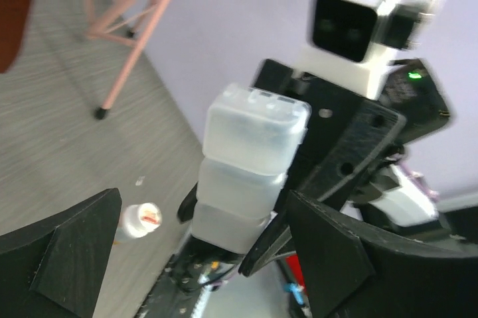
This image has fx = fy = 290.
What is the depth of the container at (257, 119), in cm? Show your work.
Physical size ≈ 3.9 cm
Edges: (207, 117), (299, 143)
Size in the image = √((299 - 207)² + (143 - 117)²) = 96 px
Depth = focal length · physical size / size in the image = 290 · 3.9 / 96 = 11.8 cm
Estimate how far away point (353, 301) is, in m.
0.083
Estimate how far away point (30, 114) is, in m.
0.435
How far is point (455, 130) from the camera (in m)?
0.629
